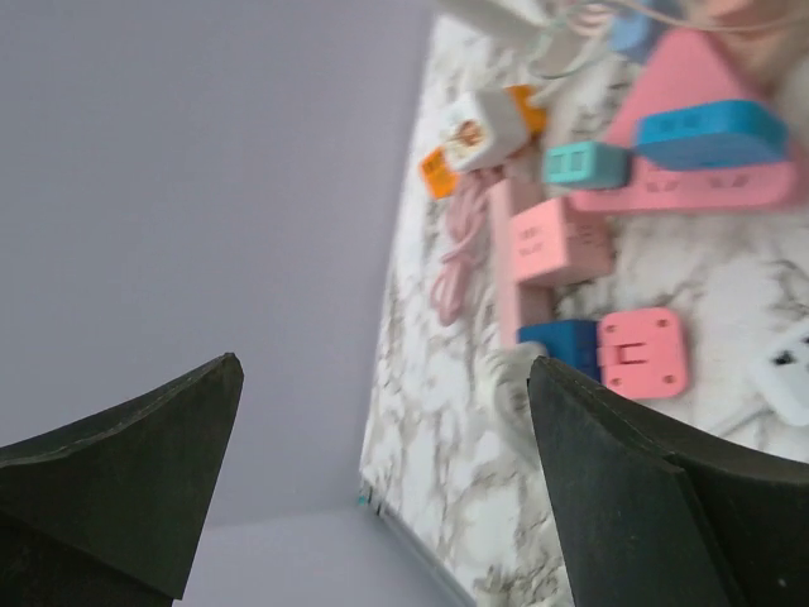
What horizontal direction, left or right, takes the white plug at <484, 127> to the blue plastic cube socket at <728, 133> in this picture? right
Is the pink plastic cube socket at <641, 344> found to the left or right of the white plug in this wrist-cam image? right
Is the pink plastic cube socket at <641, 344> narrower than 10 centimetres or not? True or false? true
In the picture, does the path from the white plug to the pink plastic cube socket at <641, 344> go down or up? down
